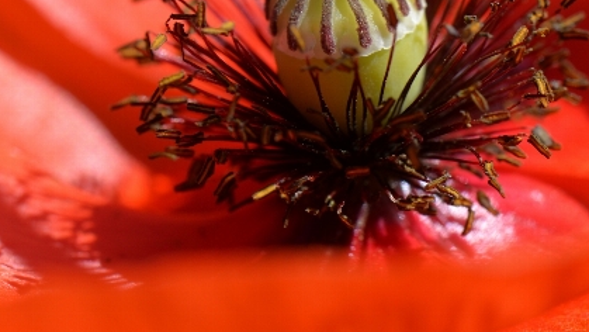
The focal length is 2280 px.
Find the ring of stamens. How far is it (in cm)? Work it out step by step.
Location: (409, 130)
Edge pixels: (118, 104), (578, 11)
Size in pixels = sqrt((578 - 118)**2 + (104 - 11)**2) = 469 px
Actual size ~ 2.4 cm
Depth = focal length * actual size / size in pixels = 2280 * 2.4 / 469 = 11.7 cm
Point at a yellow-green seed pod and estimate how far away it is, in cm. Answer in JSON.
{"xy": [347, 27], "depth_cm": 11.3}
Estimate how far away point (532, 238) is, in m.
0.113
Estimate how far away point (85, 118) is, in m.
0.122
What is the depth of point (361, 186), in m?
0.115
